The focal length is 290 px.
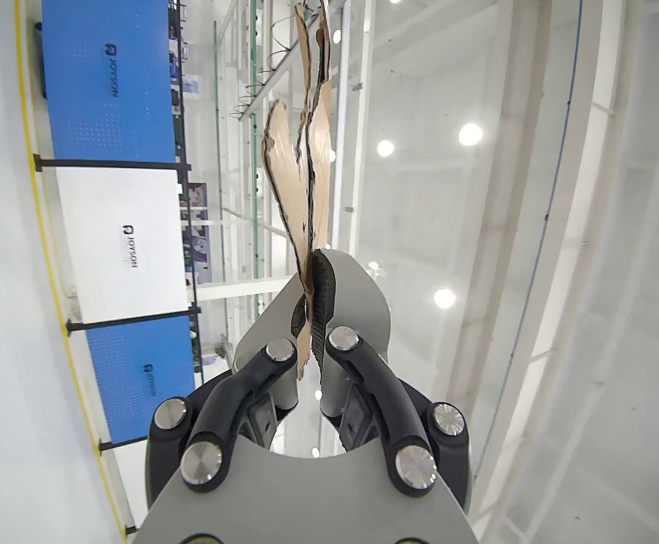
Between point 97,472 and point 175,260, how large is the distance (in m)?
1.987

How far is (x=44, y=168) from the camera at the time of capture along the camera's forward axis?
1.928 metres

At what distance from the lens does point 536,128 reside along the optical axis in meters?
2.751

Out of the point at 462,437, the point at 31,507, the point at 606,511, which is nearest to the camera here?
the point at 462,437

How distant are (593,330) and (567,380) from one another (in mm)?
675

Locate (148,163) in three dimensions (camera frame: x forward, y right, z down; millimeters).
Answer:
(2228, -1444, -843)

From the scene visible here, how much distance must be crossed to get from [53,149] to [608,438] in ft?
18.294

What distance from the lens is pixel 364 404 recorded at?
7.7cm

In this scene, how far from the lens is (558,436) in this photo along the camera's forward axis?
10.954 feet

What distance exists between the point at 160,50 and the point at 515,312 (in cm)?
414.2

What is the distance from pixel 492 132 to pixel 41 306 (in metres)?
4.105

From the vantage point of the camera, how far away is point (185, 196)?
8.067 feet

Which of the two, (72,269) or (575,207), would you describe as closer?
(72,269)

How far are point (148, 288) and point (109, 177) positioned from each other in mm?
947

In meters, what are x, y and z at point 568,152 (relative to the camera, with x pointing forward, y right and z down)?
(2.448, 2.050, -1.020)

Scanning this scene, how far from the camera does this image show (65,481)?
6.237 feet

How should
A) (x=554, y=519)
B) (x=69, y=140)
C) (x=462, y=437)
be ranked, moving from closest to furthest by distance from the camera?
1. (x=462, y=437)
2. (x=69, y=140)
3. (x=554, y=519)

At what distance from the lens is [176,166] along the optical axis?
7.662 feet

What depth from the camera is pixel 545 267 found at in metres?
2.844

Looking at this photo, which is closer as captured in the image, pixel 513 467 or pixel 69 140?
pixel 69 140

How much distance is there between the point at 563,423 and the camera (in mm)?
3292

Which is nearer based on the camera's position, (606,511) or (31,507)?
(31,507)

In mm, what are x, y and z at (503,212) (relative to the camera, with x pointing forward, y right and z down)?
(3183, 1873, -640)
